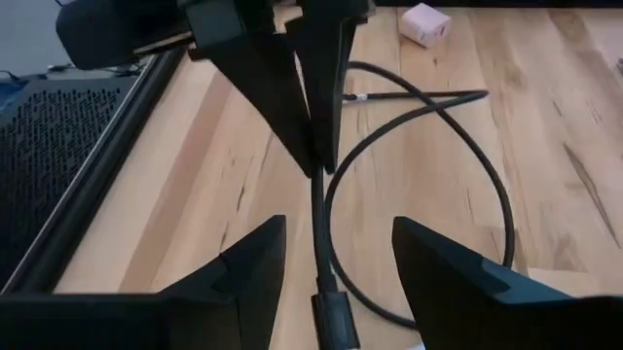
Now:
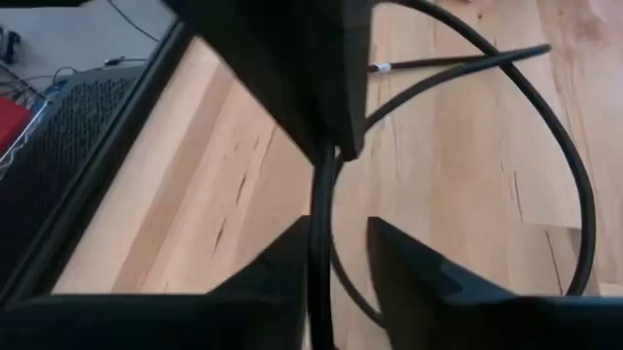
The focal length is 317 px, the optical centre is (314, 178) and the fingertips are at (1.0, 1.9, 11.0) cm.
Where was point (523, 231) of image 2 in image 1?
[474, 231]
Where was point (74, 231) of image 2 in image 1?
[75, 235]
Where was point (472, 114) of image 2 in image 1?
[434, 142]
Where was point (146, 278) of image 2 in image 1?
[154, 275]
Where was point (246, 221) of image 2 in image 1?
[248, 224]
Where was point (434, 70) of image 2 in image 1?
[403, 103]
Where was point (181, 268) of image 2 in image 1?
[187, 266]
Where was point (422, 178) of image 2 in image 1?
[397, 191]
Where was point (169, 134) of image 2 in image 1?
[165, 148]
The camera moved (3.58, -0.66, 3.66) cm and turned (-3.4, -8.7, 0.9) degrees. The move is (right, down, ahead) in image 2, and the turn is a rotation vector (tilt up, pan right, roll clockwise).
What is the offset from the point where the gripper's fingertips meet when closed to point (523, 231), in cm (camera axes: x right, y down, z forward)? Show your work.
Match in image 1: (474, 231)
Lens distortion: small
Without the rotation = (474, 231) rotated by (3.4, 8.7, -0.9) degrees = (539, 213)
Shift in y = 213 - 231 = -18 px
Pixels from centre = 213 - 178 = 35 px
Depth = (focal length × move down - pixels from centre × move ahead) / shift = (317 × (-0.66) - 35 × 3.66) / (-18) = (-209.22 - 128.1) / (-18) = -337.32 / (-18) = 18.7 cm
Right of the camera ≈ 12.5 cm
Down from the camera ≈ 3.2 cm
From the fingertips = (right, down, depth) - fingertips = (12.5, 3.2, 18.7) - (1.0, 1.9, 11.0) = (11.5, 1.3, 7.7) cm
If I closed now, would that point be between the fingertips? no
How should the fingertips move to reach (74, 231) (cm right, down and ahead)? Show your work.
Match in image 1: (75, 235)
Lens distortion: small
Without the rotation = (75, 235) rotated by (3.4, 8.7, -0.9) degrees = (145, 214)
Shift in x = 145 - 74 = 71 px
Pixels from centre = 145 - 314 = -169 px
Depth = (focal length × move right - pixels from centre × move ahead) / shift = (317 × 3.58 - (-169) × 3.66) / 71 = (1134.86 - (-618.54)) / 71 = 1753.4 / 71 = 24.7 cm
Right of the camera ≈ -19.0 cm
Down from the camera ≈ 4.3 cm
From the fingertips = (right, down, depth) - fingertips = (-19.0, 4.3, 24.7) - (1.0, 1.9, 11.0) = (-20.0, 2.4, 13.7) cm
If I closed now, would that point be between the fingertips? no
